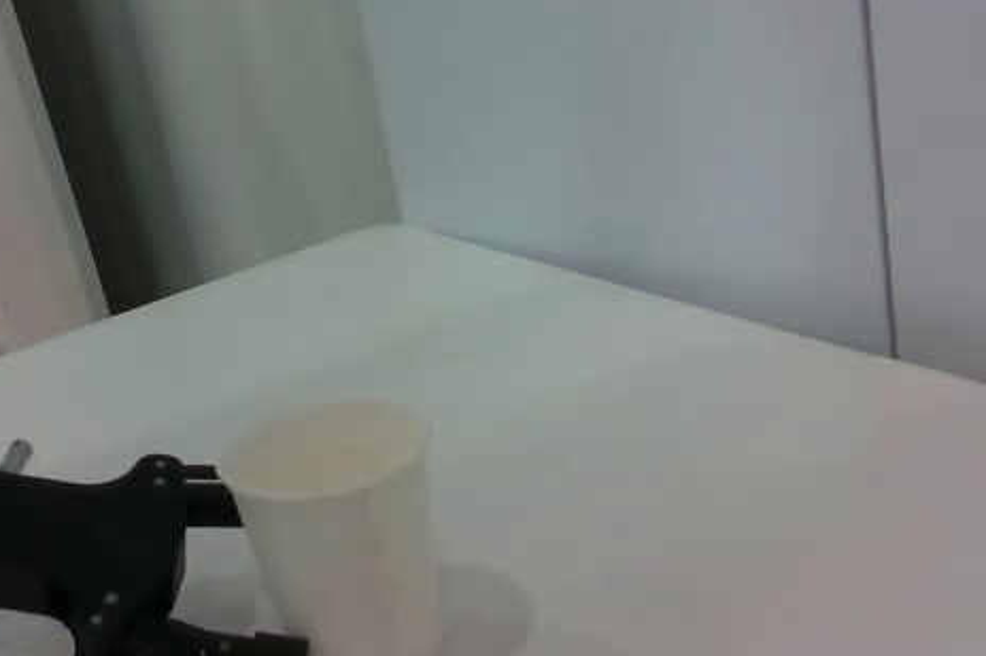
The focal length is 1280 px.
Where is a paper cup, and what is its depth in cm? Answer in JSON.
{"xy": [338, 559], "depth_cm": 40.7}
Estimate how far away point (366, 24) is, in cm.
85.3
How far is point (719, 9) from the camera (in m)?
0.59
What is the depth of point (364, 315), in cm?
76.1
